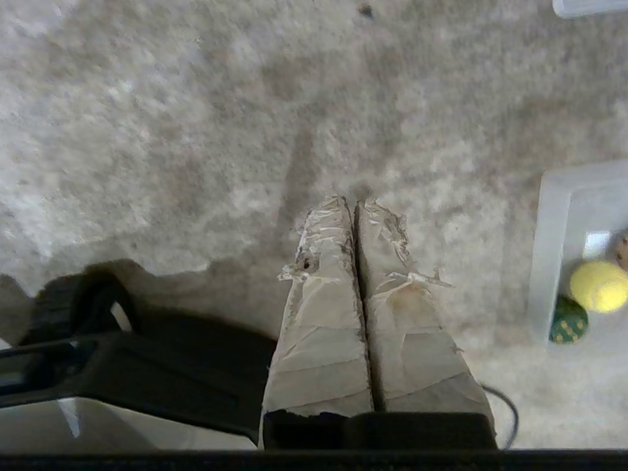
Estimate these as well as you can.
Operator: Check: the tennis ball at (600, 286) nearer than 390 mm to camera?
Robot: Nope.
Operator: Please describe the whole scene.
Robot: The camera looks down on a mottled grey floor, with two closed gripper fingers wrapped in worn, pale tape extending from the bottom of the view. On the right, a translucent container holds a yellow ball, a dark green spotted object and part of a brownish object. On the lower left is a black and light-coloured piece of equipment with what looks like a black wheel, and it casts a shadow on the floor.
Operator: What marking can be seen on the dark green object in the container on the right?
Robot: The dark green object is marked with small, light yellowish spots.
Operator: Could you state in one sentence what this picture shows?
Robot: The picture shows a gripper with worn, tape-wrapped fingers above a stained grey floor, beside a translucent container of small objects and a black and light-coloured piece of equipment.
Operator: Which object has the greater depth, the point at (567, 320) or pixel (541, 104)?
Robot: The point at (567, 320).
